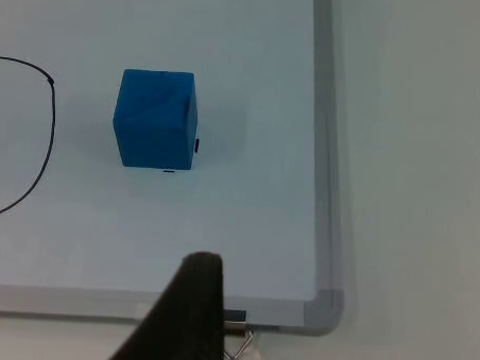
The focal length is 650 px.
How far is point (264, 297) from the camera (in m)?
0.399
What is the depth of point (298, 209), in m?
0.442
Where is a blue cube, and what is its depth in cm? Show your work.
Pixel: (157, 118)
Opposite edges: (153, 168), (158, 72)
Span in the image = √((158 - 153)² + (168 - 72)²) = 96 px
Real span ≈ 6.8 cm
Depth = focal length · real span / span in the image = 650 · 6.8 / 96 = 46.0 cm
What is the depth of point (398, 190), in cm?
45.5
